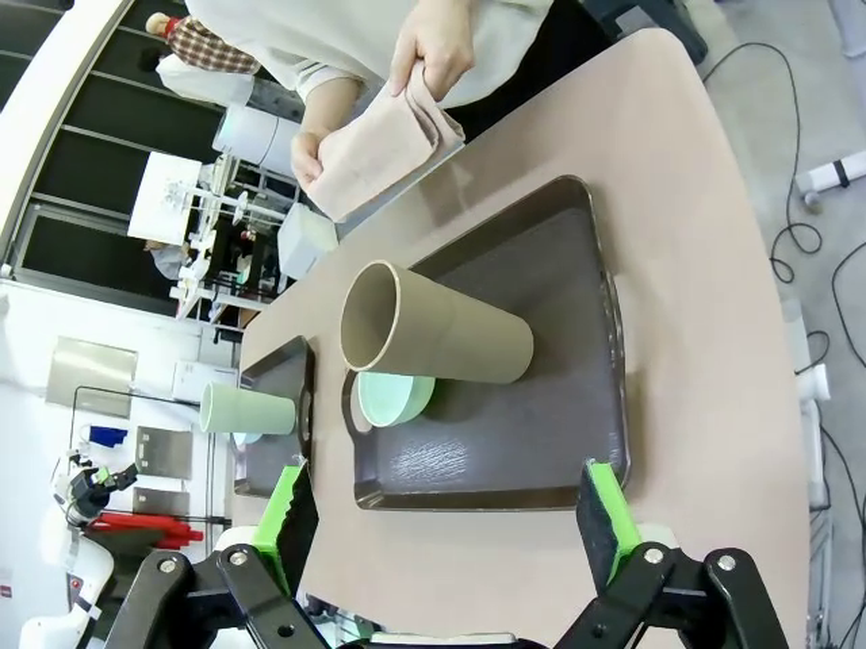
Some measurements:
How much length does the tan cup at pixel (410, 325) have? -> about 17 centimeters
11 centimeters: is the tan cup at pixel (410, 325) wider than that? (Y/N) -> N
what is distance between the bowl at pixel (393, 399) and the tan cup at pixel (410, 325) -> about 21 centimeters
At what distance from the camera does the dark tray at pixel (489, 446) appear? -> about 46 centimeters
